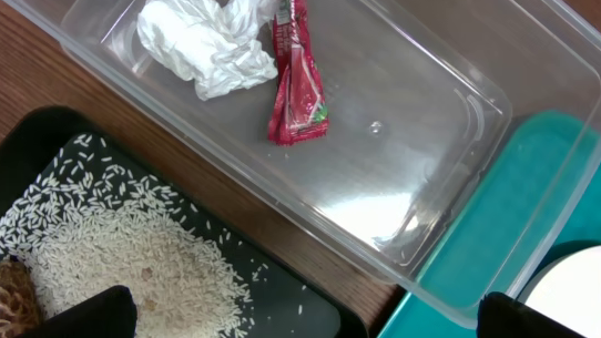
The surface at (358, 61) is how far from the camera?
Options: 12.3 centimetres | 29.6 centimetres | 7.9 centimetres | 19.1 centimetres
29.6 centimetres
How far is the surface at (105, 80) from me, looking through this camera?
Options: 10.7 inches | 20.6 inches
10.7 inches
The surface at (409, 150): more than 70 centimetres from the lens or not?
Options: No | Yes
No
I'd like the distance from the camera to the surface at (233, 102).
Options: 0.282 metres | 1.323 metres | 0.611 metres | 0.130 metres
0.282 metres
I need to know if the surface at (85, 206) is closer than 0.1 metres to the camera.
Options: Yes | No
No
